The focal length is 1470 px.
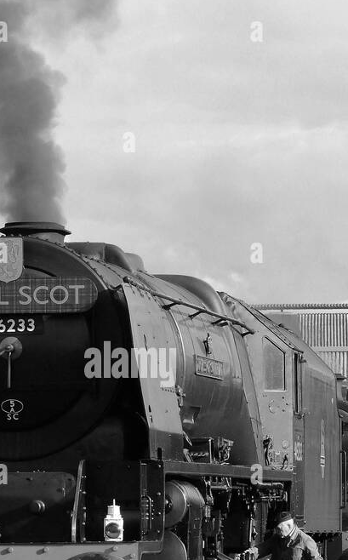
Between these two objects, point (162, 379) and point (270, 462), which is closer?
point (162, 379)

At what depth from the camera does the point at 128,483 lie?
35.9 feet

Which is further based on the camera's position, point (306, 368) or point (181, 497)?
point (306, 368)

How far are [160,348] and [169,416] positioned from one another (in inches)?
21.5

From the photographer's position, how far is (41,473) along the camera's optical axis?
10907 mm

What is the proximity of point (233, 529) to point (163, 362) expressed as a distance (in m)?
3.05

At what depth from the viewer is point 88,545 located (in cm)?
1042

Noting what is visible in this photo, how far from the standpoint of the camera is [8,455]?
11.3 metres

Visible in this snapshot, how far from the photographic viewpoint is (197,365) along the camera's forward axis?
41.3 ft

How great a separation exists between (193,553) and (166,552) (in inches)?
20.9

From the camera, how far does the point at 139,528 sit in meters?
10.9

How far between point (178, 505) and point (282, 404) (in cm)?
429

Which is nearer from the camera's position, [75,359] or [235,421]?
[75,359]

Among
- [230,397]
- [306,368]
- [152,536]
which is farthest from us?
[306,368]

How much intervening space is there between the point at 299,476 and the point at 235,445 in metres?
2.22

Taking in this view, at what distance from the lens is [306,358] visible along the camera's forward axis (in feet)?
57.8

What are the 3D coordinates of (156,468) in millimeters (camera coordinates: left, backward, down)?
(133, -10998, 1421)

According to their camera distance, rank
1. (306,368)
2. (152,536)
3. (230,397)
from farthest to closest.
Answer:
(306,368)
(230,397)
(152,536)

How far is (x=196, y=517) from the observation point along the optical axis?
11.8 m

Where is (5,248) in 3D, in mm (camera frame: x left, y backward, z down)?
(1293, -11270, -245)

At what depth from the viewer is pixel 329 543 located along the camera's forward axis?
2010 centimetres

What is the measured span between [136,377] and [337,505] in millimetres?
8941

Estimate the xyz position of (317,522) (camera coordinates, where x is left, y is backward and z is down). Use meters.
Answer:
(-1.74, -17.55, 2.91)
